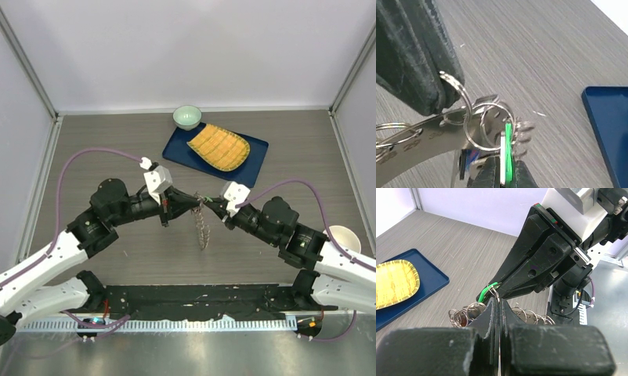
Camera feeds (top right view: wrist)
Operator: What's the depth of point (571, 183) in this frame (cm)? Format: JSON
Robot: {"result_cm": 42.4}
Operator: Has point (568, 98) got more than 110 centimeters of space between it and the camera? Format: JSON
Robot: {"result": false}
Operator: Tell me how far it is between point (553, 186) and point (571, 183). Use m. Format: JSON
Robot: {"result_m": 0.029}
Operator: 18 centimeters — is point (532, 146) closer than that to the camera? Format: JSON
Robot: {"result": false}
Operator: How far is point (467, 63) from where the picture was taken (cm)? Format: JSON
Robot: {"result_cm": 53.6}
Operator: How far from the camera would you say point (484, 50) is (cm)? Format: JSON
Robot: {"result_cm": 56.8}
